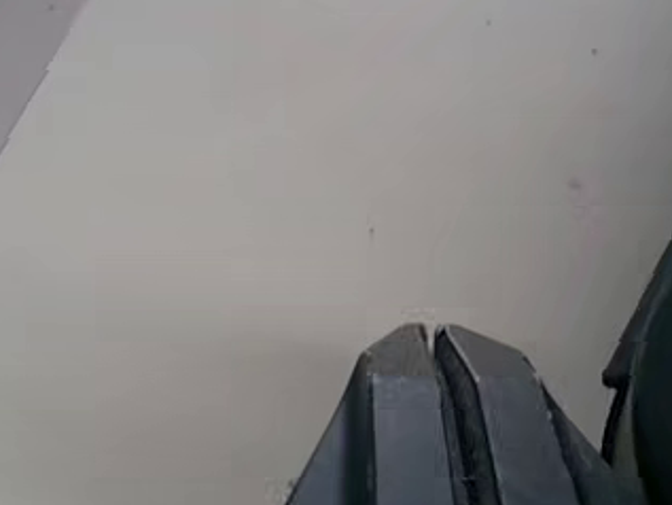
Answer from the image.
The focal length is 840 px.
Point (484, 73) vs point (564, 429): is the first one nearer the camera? No
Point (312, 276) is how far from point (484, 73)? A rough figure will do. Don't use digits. Fifty-one millimetres
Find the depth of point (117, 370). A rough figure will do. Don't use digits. One hundred forty-five millimetres
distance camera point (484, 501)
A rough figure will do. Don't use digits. Sixty-six millimetres
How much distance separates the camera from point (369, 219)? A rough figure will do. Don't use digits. One hundred forty-four millimetres
